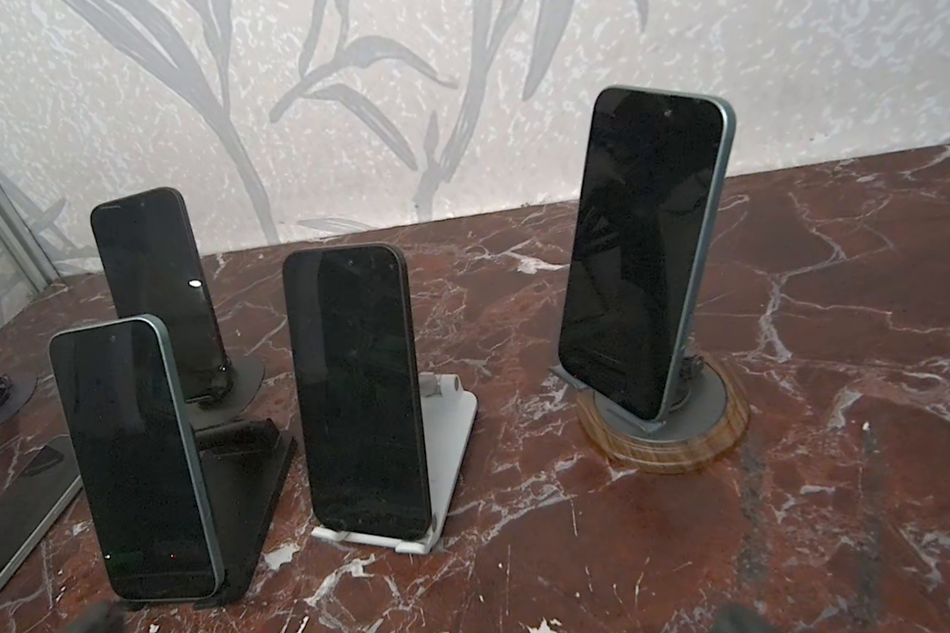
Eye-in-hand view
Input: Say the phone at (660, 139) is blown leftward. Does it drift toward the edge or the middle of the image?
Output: The middle.
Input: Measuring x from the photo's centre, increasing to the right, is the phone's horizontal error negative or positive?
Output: Positive.
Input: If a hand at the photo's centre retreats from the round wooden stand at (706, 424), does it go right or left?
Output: Left.
